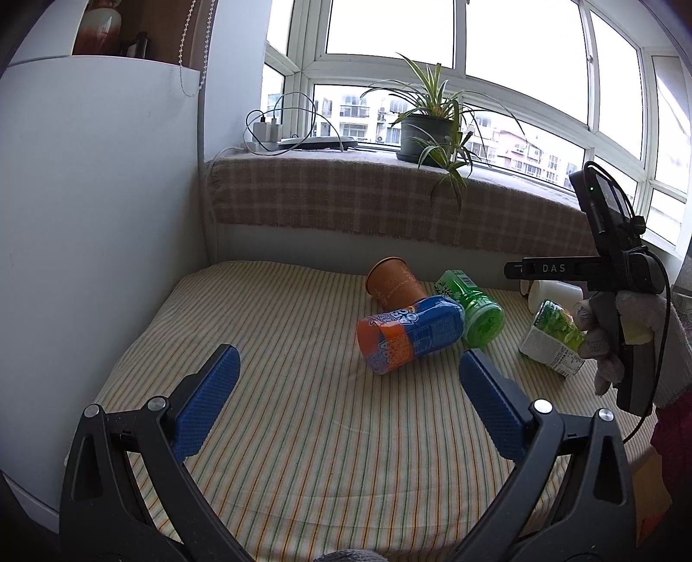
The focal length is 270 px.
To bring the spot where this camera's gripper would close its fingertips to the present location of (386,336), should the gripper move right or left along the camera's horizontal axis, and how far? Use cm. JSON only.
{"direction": "right", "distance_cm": 3.9}

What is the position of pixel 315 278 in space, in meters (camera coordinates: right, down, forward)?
(-0.053, 0.007, 0.454)

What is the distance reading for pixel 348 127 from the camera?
109.4cm

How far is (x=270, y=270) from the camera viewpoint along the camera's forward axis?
46.4 centimetres

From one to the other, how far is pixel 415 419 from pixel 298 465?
0.12 m

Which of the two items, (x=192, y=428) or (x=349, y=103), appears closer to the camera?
(x=192, y=428)

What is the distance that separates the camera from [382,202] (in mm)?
458

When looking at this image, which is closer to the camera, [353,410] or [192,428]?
[192,428]

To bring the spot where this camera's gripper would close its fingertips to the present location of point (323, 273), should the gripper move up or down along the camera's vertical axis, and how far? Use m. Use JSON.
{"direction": "up", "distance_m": 0.036}

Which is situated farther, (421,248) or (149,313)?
(421,248)

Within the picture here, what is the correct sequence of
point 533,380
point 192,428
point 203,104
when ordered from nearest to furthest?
point 192,428, point 533,380, point 203,104

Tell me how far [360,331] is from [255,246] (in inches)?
13.01

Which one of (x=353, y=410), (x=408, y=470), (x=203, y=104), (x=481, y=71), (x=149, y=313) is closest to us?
(x=408, y=470)

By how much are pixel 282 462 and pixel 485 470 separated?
0.18 meters

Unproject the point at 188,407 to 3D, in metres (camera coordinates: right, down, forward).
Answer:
(-0.049, 0.041, 0.064)

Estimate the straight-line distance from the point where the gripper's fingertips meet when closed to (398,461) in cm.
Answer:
14.8

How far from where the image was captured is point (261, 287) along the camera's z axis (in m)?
0.41

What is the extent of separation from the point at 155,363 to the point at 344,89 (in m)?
1.23

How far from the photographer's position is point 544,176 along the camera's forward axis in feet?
3.57

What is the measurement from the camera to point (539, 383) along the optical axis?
0.26m

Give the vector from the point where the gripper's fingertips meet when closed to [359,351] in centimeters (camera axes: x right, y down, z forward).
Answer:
(1.5, 5.8, 18.2)

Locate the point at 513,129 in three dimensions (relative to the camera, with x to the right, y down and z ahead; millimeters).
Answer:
(836, -725, 1000)

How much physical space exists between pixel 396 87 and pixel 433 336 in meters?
1.12

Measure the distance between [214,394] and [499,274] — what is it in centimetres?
56.1

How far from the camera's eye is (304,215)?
48.2cm

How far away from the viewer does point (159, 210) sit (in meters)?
0.35

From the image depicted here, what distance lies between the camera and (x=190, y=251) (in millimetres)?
465
